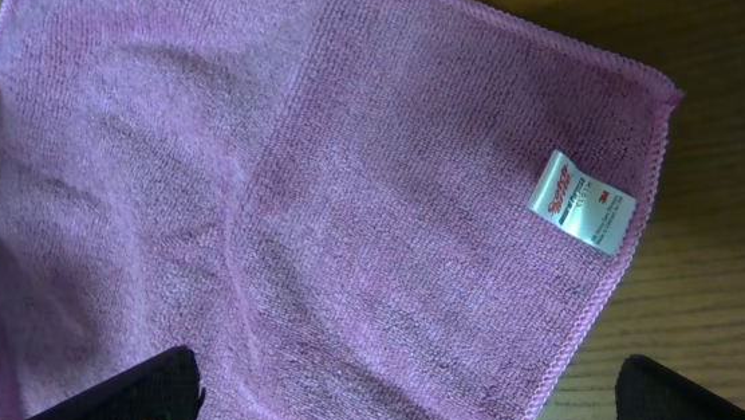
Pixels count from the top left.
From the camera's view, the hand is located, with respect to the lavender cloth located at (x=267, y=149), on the right.
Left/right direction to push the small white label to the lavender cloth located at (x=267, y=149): left.
